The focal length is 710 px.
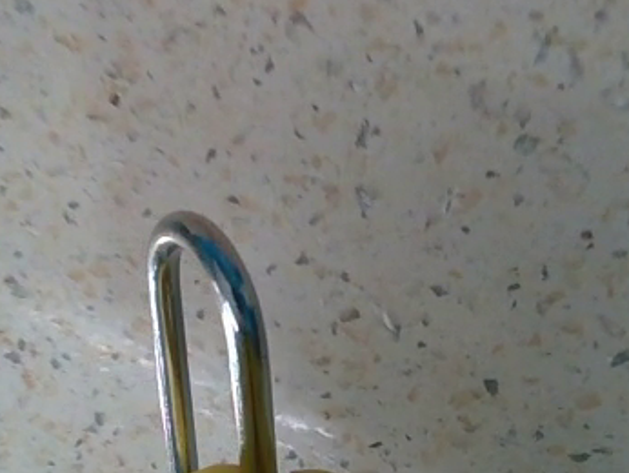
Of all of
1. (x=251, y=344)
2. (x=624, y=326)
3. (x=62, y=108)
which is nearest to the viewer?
(x=251, y=344)

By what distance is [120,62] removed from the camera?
131mm

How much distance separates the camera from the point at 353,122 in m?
0.12

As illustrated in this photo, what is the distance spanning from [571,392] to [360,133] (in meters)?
0.05

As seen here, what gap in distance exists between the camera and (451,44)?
0.381ft

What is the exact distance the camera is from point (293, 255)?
0.414ft

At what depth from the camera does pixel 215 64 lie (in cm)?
12.6

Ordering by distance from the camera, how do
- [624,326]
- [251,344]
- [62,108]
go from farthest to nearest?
1. [62,108]
2. [624,326]
3. [251,344]

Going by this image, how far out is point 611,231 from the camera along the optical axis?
113mm

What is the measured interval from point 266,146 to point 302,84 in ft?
0.04

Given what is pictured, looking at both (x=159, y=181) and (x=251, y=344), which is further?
(x=159, y=181)

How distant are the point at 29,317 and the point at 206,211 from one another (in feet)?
0.15

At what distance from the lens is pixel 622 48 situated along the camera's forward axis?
0.11 meters

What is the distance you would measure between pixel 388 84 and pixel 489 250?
1.25 inches

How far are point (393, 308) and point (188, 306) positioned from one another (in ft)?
0.13

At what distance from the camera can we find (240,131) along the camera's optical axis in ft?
0.41

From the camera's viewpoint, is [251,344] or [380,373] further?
[380,373]

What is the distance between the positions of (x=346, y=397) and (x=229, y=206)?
0.130 ft

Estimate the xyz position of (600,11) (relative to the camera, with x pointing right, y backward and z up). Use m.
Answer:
(0.043, -0.110, 0.034)

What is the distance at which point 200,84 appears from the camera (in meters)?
0.13

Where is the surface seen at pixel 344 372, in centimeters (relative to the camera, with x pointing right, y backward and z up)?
(0.5, -12.6, -2.4)

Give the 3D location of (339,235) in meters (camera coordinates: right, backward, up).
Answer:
(0.004, -0.124, 0.000)
